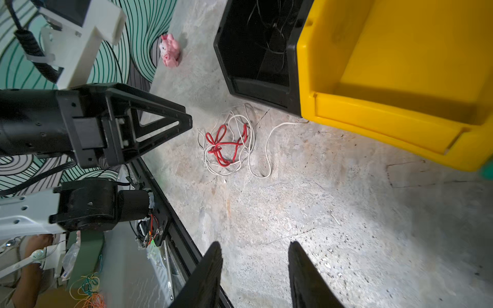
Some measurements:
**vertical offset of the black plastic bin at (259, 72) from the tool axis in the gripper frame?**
0.070 metres up

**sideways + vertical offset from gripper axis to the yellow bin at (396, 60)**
0.129 metres right, 0.086 metres up

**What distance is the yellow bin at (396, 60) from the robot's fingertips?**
Around 0.190 metres

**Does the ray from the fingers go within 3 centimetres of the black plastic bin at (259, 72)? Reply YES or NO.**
NO

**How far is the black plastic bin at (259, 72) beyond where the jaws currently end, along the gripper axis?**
Around 0.217 metres

